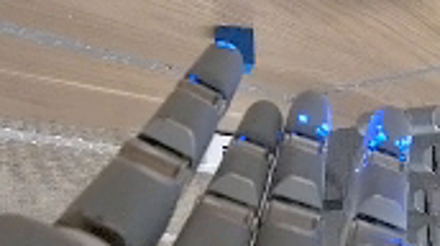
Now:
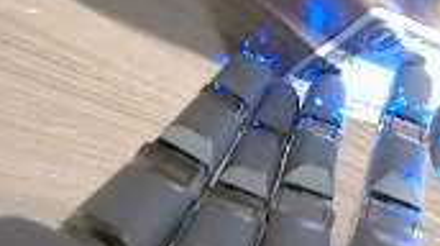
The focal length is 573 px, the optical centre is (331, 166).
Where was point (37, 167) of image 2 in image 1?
out of view
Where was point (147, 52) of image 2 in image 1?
out of view
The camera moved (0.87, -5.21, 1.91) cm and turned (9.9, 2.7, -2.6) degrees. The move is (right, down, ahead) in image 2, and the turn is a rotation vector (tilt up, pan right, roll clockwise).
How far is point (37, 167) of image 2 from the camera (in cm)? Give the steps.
Same point in image 1: out of view, so can't triangulate
Estimated depth ≈ 28.8 cm
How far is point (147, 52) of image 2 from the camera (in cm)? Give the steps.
Same point in image 1: out of view, so can't triangulate
Estimated depth ≈ 17.6 cm
